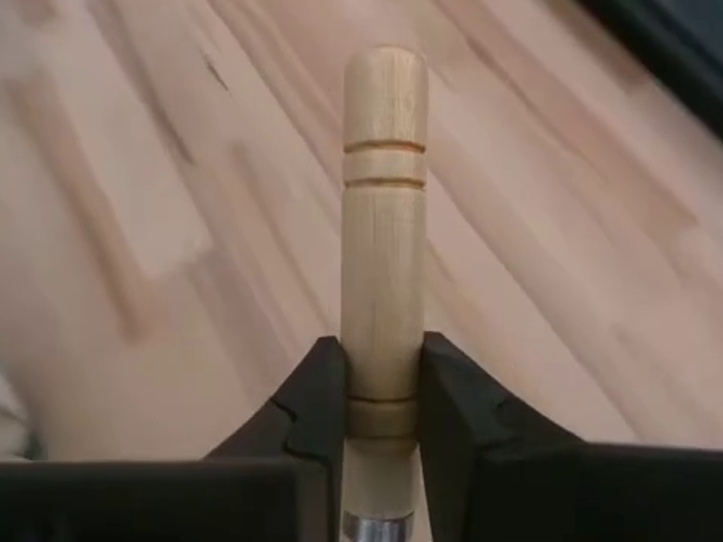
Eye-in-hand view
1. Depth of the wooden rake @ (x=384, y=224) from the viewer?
Approx. 10.1 cm
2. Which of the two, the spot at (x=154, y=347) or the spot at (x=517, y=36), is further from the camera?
The spot at (x=517, y=36)
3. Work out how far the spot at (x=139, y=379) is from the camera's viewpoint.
Approx. 24.3 cm
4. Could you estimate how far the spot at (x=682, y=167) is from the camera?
Approx. 26.9 cm
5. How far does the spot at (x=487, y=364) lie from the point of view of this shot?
Approx. 24.1 cm
